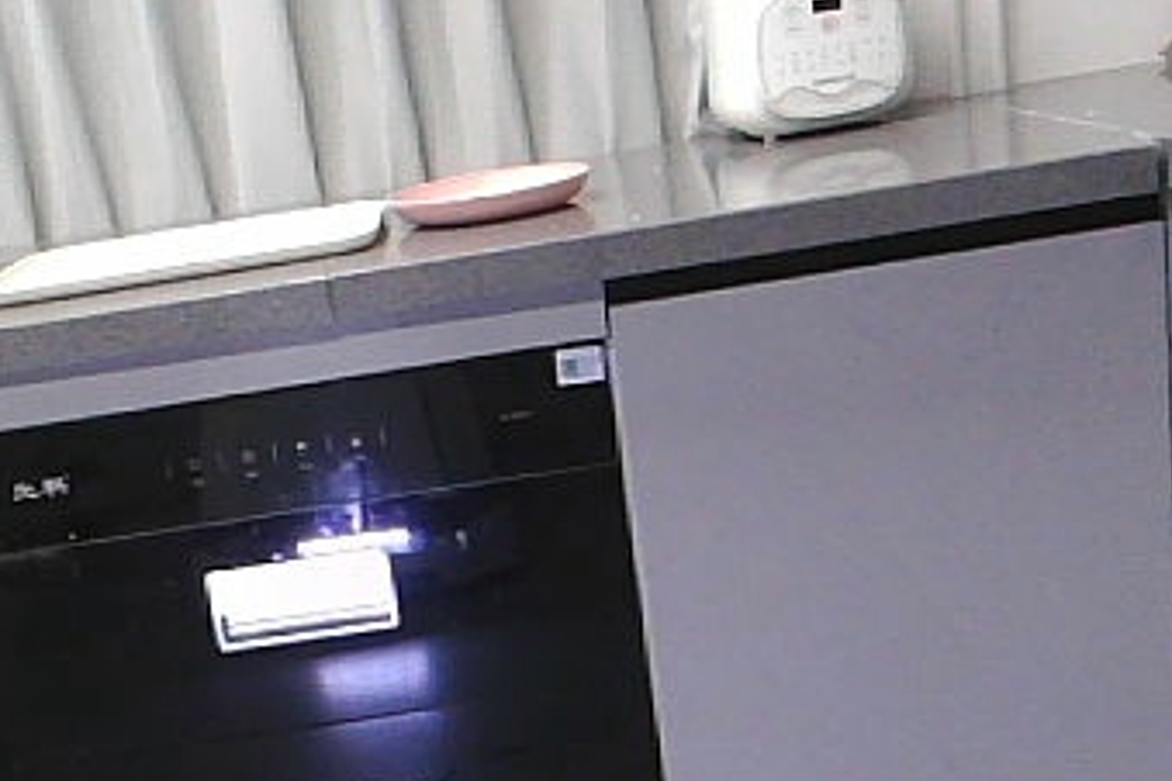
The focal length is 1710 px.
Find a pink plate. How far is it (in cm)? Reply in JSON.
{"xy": [499, 195], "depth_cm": 156.6}
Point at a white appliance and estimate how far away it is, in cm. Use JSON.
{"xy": [807, 25], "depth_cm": 177.7}
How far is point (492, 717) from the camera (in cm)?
156.7
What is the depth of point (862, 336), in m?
1.447
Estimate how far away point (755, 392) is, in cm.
146.3
